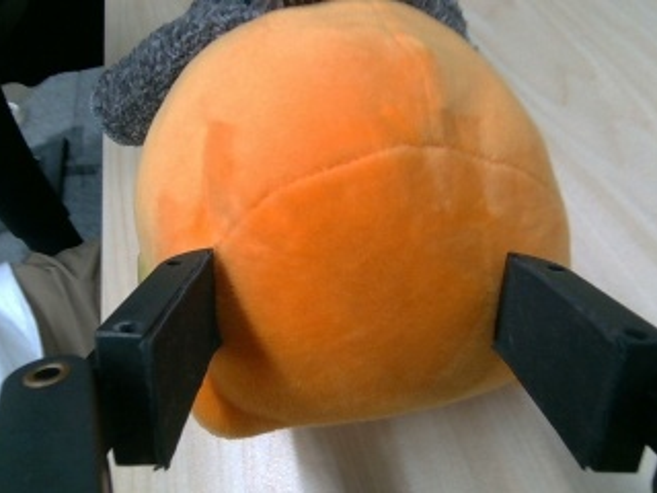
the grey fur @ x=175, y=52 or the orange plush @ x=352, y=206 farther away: The grey fur.
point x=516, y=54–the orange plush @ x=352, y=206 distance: 0.21 meters.
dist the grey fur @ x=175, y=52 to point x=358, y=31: 0.09 meters.
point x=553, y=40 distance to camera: 0.24 meters.
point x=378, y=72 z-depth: 0.09 meters.
